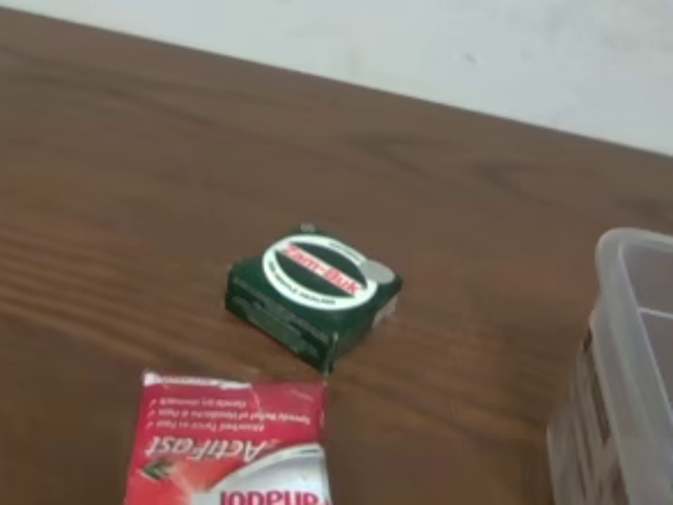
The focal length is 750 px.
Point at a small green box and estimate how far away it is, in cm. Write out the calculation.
Pixel: (308, 292)
Edges: (258, 256), (368, 328)
Apparent size = sqrt((368 - 258)**2 + (328 - 256)**2) = 131 px
True size ~ 6.1 cm
Distance = focal length * true size / apparent size = 750 * 6.1 / 131 = 34.9 cm
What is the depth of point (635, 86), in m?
0.581
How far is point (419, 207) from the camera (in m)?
0.476
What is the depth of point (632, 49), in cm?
56.7
